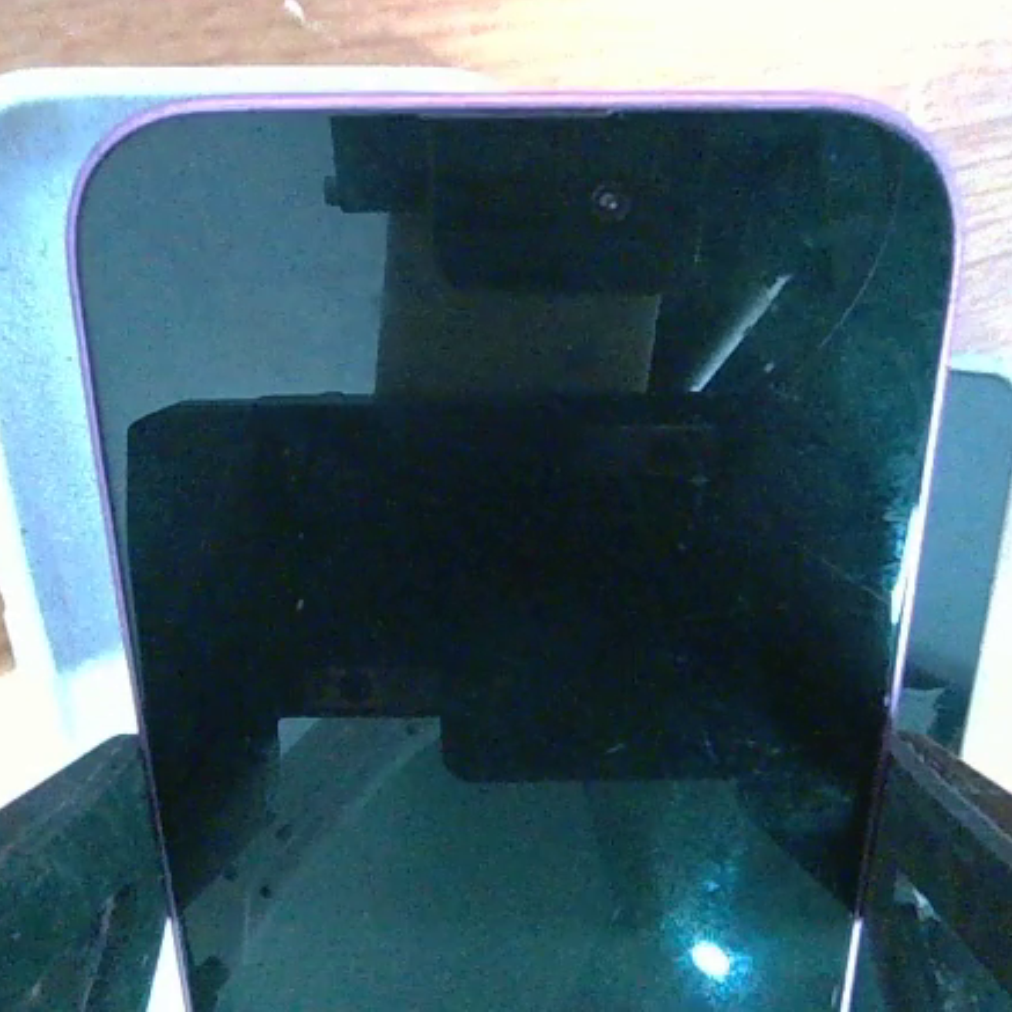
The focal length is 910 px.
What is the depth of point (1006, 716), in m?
0.222
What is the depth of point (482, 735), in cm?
8.4
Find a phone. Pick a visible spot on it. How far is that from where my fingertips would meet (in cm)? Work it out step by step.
Where the fingertips would meet: at (512, 790), depth ≈ 9.5 cm
Phone: at (515, 411), depth ≈ 7.6 cm
Ahead = object depth - fingertip depth = 7.6 - 9.5 = -1.9 cm
Right of the fingertips ≈ 0.0 cm
Down from the fingertips ≈ -3.9 cm
Straight-line distance = sqrt(ahead^2 + right^2 + down^2) = sqrt((-1.9)^2 + 0.0^2 + (-3.9)^2) = 4.3 cm
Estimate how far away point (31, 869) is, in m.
0.068
